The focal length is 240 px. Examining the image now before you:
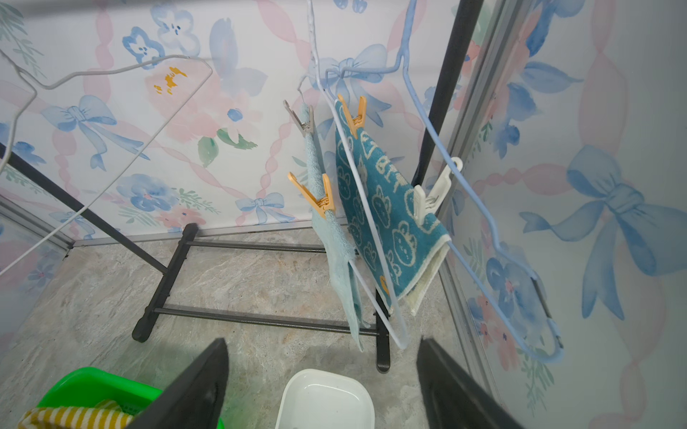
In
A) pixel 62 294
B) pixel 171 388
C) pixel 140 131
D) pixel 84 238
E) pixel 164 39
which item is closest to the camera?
pixel 171 388

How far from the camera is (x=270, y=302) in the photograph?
607 millimetres

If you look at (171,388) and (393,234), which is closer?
(171,388)

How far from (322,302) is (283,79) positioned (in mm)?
469

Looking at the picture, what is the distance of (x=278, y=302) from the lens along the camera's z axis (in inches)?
23.80

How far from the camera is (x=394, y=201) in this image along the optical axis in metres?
0.293

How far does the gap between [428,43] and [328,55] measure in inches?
6.97

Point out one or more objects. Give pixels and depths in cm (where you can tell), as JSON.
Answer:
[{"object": "blue bunny towel", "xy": [386, 216], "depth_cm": 32.5}, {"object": "white clothespin", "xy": [442, 189], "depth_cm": 22.5}, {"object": "tan clothespin", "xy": [329, 195], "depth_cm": 26.4}, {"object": "grey clothespin", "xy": [303, 122]}]

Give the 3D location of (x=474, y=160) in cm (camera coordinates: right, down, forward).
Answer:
(31.6, -11.0, 52.0)

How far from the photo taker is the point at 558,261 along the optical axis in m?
0.331

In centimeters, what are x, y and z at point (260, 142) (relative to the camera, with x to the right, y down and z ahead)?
(-15.8, -15.6, 56.0)

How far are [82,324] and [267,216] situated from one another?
21.01 inches

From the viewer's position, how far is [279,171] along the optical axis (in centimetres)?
62.2

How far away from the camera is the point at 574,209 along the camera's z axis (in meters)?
0.303

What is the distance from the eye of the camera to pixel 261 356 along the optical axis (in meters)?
0.535

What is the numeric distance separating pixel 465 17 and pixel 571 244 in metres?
0.299

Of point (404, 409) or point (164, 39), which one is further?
point (404, 409)

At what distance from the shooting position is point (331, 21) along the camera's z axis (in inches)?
15.56
